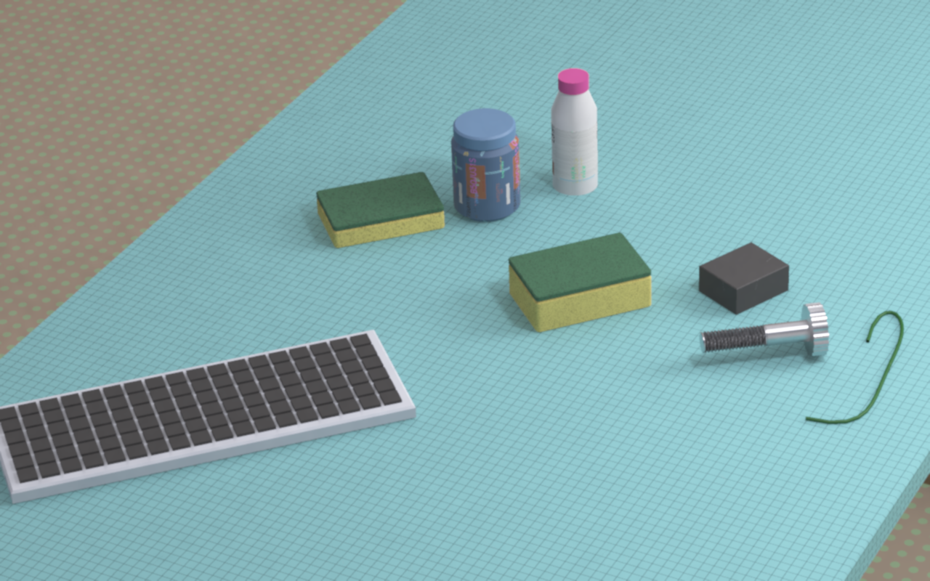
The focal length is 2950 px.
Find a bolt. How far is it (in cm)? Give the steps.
Location: (774, 334)
Edge pixels: (699, 343), (827, 328)
Apparent span = √((827 − 699)² + (343 − 328)²) = 129 px
True span ≈ 11.4 cm
Depth = focal length × true span ÷ apparent span = 2950 × 11.4 ÷ 129 = 260.7 cm
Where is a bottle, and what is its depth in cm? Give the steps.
Location: (574, 135)
Edge pixels: (573, 68), (575, 194)
Apparent span = √((575 − 573)² + (194 − 68)²) = 126 px
True span ≈ 12.8 cm
Depth = focal length × true span ÷ apparent span = 2950 × 12.8 ÷ 126 = 299.7 cm
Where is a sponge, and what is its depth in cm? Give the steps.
Location: (380, 209)
Edge pixels: (321, 220), (439, 198)
Apparent span = √((439 − 321)² + (220 − 198)²) = 120 px
True span ≈ 11.6 cm
Depth = focal length × true span ÷ apparent span = 2950 × 11.6 ÷ 120 = 285.2 cm
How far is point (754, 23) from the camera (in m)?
3.177
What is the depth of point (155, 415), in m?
2.582
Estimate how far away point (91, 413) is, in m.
2.584
